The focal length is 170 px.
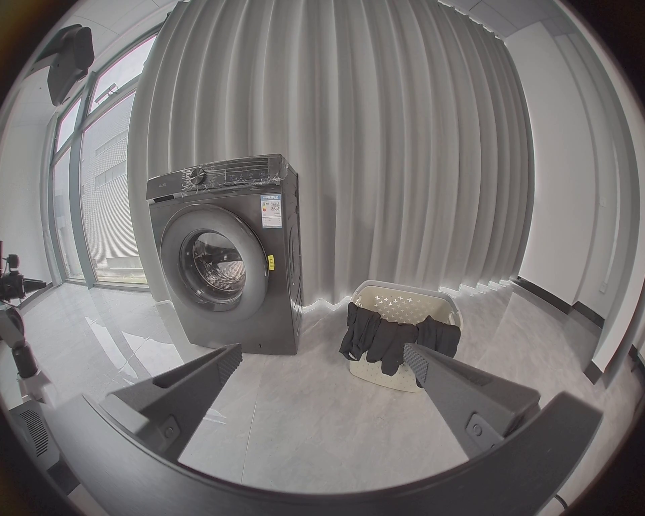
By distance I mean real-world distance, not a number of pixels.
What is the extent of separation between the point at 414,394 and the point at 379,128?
50.84 inches

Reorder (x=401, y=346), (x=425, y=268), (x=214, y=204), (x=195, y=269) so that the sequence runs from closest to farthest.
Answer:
(x=401, y=346), (x=214, y=204), (x=195, y=269), (x=425, y=268)

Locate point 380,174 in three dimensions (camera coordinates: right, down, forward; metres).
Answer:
(0.324, -0.473, 0.902)

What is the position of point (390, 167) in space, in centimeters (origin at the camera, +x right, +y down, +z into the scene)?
(40.8, -55.2, 95.0)

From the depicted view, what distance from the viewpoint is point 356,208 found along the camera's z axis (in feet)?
3.39

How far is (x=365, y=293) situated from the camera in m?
0.73

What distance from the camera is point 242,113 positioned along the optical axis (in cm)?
79.0

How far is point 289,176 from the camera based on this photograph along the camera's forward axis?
640 mm

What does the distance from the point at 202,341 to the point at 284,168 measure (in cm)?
88.9

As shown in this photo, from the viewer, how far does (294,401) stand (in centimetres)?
54.0

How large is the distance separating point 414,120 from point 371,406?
1474 mm

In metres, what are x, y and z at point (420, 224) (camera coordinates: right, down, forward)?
(0.646, -0.221, 1.055)

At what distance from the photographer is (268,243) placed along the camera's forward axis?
57.7 centimetres

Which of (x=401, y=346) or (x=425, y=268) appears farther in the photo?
(x=425, y=268)

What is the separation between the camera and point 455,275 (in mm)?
1203

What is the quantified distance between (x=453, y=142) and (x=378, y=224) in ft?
2.59

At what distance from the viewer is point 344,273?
3.772ft

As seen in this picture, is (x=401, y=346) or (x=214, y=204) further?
(x=214, y=204)

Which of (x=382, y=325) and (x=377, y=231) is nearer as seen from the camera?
(x=382, y=325)

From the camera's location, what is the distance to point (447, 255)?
3.641 ft

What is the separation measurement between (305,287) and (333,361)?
1.590 feet

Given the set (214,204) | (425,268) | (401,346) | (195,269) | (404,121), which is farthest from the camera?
(425,268)

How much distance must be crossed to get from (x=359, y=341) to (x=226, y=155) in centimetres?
113.6
